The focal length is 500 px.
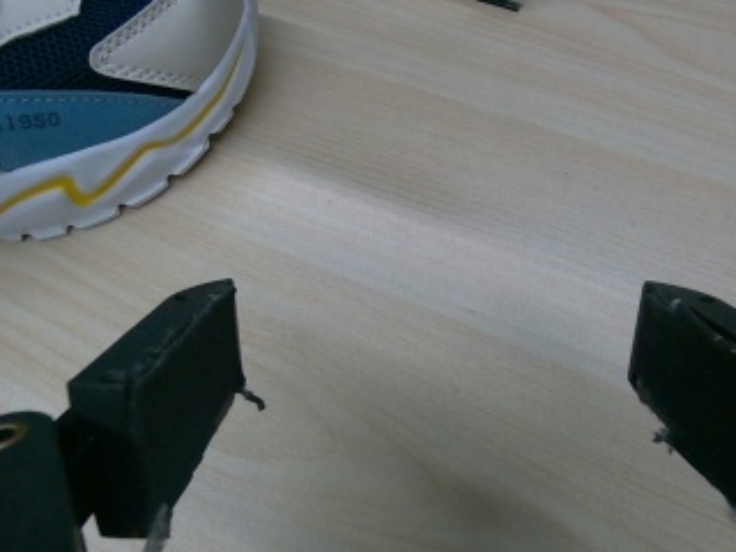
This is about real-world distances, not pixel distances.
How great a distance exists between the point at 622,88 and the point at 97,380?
193mm

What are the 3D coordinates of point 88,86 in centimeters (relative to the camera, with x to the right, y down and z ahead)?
(-8.1, -5.5, 14.8)

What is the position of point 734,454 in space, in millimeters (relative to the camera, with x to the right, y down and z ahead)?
(52, 25, 68)

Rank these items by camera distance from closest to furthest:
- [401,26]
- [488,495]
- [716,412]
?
[716,412]
[488,495]
[401,26]

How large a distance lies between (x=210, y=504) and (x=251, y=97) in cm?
14.2

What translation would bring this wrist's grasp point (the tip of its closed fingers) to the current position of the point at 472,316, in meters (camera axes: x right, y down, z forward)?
(0.017, 0.006, 0.038)

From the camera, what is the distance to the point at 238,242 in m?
0.168

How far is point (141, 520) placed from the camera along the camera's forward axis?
0.067 m

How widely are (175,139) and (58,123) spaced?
33 mm

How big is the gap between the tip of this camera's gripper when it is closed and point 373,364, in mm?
42

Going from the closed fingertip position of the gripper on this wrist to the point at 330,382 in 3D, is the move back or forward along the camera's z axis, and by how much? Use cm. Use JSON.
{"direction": "forward", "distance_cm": 3.4}

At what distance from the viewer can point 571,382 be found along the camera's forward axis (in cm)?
13.9

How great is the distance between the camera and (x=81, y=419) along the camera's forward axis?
0.065 metres

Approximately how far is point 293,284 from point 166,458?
0.092m

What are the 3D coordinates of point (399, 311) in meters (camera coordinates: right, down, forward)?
(0.010, 0.011, 0.153)

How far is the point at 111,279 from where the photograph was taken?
16.6 centimetres

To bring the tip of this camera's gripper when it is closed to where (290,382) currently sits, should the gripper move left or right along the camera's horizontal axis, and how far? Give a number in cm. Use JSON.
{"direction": "left", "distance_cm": 3.7}

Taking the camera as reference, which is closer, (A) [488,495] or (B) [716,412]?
(B) [716,412]

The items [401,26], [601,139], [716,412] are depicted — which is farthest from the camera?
[401,26]

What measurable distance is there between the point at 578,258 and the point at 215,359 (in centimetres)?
11.7

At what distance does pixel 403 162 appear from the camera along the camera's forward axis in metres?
0.175

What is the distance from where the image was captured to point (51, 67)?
5.63 inches

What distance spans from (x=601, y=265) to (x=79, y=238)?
6.78 inches

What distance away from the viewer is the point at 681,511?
124mm

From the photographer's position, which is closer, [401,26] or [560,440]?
[560,440]

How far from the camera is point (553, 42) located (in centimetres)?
19.3

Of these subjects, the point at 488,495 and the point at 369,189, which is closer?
the point at 488,495
